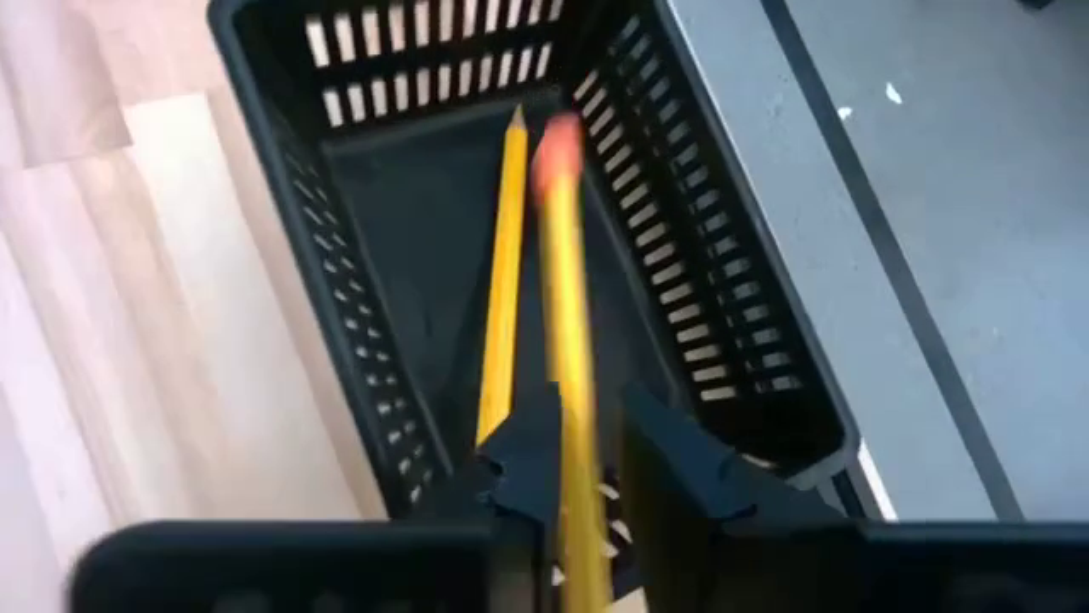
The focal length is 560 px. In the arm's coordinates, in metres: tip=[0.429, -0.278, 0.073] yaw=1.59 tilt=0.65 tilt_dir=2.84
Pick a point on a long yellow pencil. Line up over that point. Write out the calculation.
Long yellow pencil: pixel (497, 382)
Spot straight below the gripper: (526, 422)
Gap right in the image ~ -0.016 m
Gap up in the image ~ 0.007 m
Image right, in the arm's axes = (cos(yaw), sin(yaw)) = (cos(1.59), sin(1.59)) = (-0.019, 1.000)
Image up, in the arm's axes = (-sin(yaw), cos(yaw)) = (-1.000, -0.019)
Move = gap right * image right + gap up * image up = -0.016 * (-0.019, 1.000) + 0.007 * (-1.000, -0.019) = (-0.007, -0.016) m
Goal = tip + move = (0.429, -0.278) + (-0.007, -0.016) = (0.422, -0.294) m
Distance to move = sqrt((-0.007)**2 + (-0.016)**2) = 0.017 m
Already lined up (within 0.02 m)? 0.017 < 0.02, so yes
